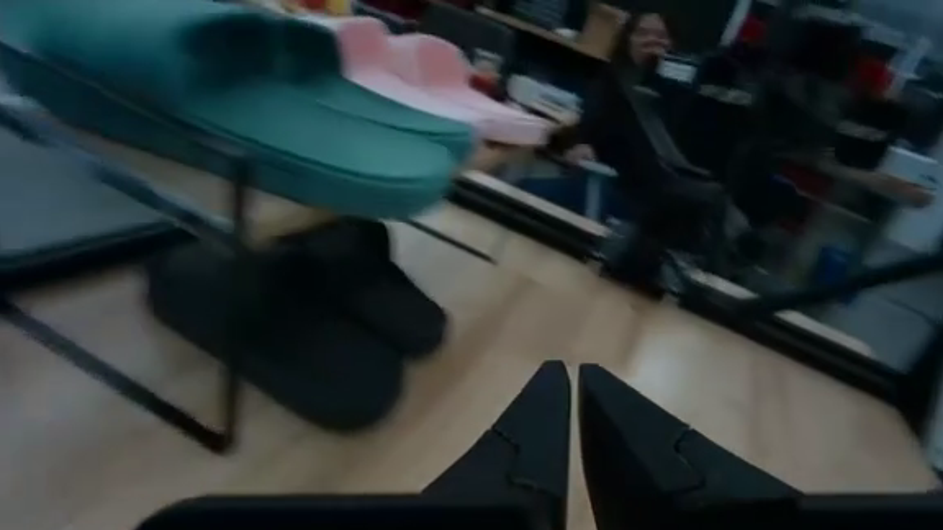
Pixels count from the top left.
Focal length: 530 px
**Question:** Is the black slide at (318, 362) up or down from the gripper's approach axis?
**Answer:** down

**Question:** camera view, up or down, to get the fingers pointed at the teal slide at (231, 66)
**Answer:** up

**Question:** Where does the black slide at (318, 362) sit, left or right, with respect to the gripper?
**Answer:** left

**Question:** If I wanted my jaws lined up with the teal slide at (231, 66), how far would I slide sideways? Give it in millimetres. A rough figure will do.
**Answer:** 177 mm left

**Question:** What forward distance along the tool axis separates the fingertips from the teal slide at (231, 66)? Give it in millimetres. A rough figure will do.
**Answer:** 228 mm

